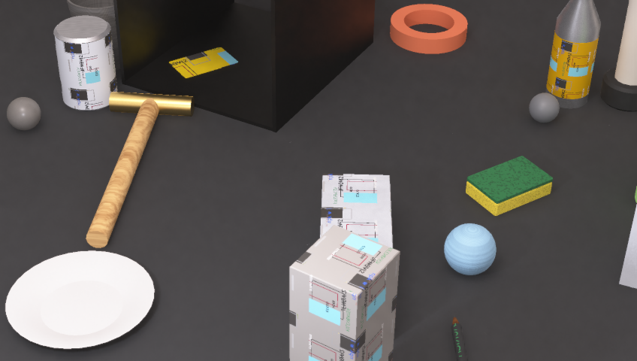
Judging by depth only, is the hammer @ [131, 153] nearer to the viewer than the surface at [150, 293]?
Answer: no
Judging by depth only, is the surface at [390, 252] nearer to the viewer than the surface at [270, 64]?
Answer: yes
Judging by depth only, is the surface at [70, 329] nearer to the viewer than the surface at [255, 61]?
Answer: yes
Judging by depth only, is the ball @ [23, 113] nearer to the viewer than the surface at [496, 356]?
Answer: no
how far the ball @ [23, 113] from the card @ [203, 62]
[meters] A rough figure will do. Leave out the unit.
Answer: 0.3
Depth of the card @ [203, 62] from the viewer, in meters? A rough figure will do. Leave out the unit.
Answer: 1.6
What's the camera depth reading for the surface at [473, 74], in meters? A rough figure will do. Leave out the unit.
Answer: 1.6
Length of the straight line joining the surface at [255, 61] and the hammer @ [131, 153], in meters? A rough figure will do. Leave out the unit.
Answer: 0.3
